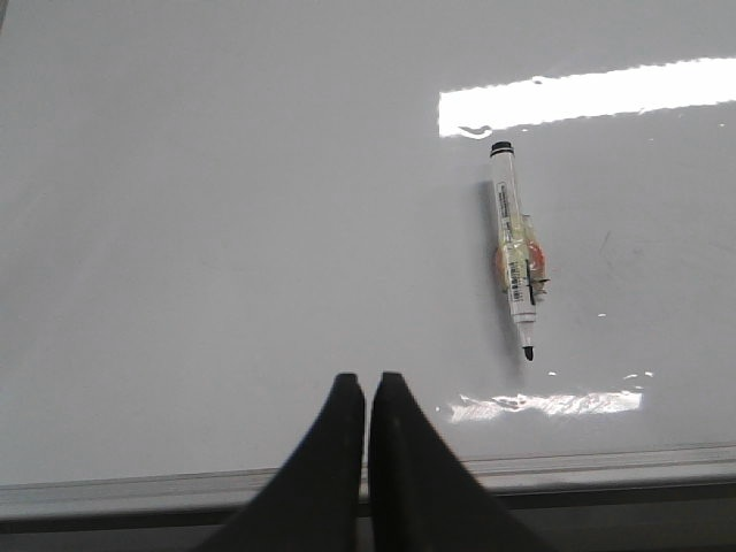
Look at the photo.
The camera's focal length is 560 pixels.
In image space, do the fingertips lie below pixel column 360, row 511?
No.

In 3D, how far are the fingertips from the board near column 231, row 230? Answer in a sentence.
It's 28.9 centimetres.

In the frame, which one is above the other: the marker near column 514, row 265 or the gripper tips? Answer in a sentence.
The marker near column 514, row 265 appears above the gripper tips in the frame.

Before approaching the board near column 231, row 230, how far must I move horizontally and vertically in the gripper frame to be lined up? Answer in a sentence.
The in-plane displacement from the gripper axis to the board near column 231, row 230 amounts to 8.9 centimetres left and 4.9 centimetres down.

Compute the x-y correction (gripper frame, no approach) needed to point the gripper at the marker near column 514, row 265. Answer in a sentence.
The gripper should go 9.0 centimetres right and 5.3 centimetres down.

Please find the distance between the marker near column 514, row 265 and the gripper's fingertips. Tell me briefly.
roughly 23.8 centimetres

